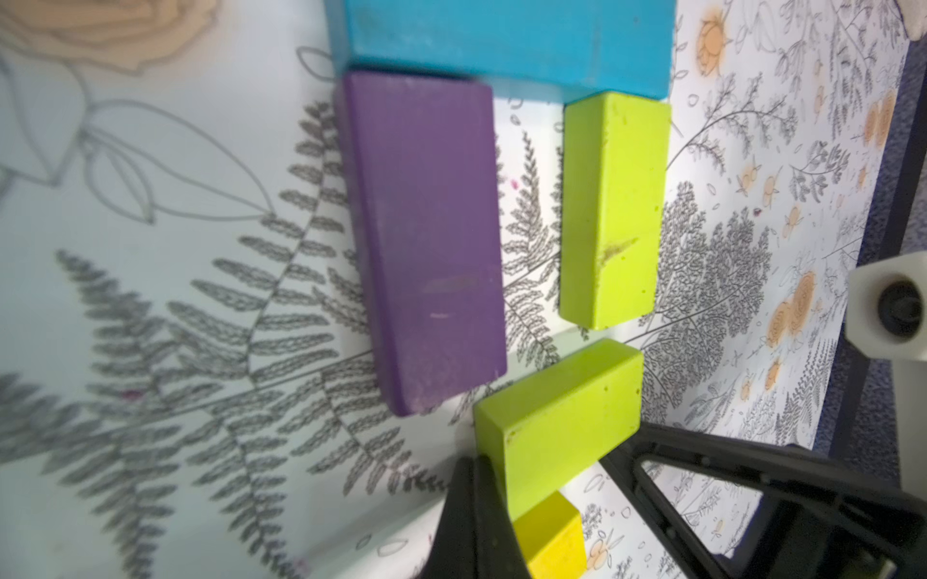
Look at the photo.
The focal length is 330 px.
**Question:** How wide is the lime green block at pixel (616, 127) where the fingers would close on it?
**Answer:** 1.2 inches

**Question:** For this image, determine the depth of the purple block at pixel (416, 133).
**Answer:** 2.3 inches

